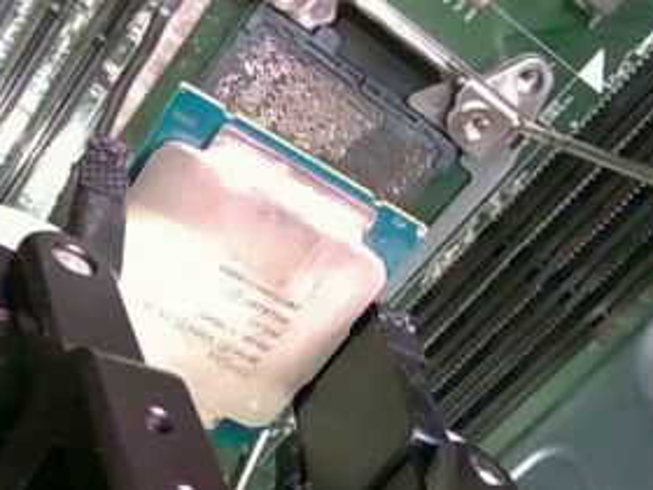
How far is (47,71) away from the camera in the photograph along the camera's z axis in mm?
181

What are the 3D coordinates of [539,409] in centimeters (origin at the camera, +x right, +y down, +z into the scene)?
(5.1, 4.0, 23.3)

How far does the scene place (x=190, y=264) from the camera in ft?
0.468

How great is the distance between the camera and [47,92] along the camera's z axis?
0.600 feet

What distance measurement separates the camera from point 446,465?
0.123 metres

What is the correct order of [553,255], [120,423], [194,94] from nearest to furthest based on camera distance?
[120,423] → [194,94] → [553,255]

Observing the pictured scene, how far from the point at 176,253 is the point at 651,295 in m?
0.125

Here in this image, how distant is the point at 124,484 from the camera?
0.073 metres

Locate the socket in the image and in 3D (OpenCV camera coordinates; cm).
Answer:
[329,94], at (0.0, -2.9, 19.1)

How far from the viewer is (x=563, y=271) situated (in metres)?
0.216

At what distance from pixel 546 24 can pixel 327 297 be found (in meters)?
0.079

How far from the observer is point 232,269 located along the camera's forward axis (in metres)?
0.144

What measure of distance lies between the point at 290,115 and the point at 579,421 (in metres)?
0.101

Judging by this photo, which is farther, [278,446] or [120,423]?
[278,446]

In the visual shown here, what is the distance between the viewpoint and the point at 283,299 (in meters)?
0.148

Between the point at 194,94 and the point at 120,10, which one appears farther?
the point at 120,10

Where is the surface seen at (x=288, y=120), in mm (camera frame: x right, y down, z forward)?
(-8, -25, 191)

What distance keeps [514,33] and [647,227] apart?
0.172 feet
